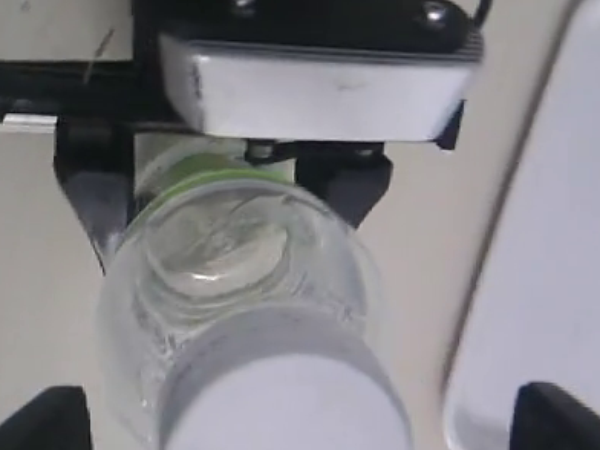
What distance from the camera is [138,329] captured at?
0.599 feet

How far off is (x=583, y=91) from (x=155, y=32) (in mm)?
291

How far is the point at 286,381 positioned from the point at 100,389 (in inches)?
9.68

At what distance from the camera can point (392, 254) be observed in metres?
0.382

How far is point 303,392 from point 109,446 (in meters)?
0.258

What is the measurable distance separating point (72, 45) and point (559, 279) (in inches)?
11.02

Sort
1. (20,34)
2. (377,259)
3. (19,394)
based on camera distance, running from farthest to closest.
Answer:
(377,259) → (19,394) → (20,34)

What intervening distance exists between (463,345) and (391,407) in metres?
0.288

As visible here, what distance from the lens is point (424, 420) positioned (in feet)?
1.327

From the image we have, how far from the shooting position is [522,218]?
1.327 ft

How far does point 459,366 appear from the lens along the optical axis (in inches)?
15.92

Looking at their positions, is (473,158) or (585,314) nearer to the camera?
(473,158)

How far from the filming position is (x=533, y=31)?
38.6cm

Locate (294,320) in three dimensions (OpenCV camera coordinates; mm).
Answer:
(-1, 16, 129)

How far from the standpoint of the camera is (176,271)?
184mm

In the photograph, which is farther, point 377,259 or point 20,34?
point 377,259

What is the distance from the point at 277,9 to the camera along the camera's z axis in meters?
0.178

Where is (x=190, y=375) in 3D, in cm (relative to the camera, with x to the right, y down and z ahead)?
(-1.8, 2.4, 12.1)

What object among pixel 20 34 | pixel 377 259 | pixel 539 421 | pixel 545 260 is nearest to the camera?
pixel 539 421

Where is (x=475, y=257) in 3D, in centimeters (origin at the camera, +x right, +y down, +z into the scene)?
(9.2, 1.7, 39.8)

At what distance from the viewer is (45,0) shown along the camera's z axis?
308 mm

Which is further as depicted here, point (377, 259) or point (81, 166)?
point (377, 259)
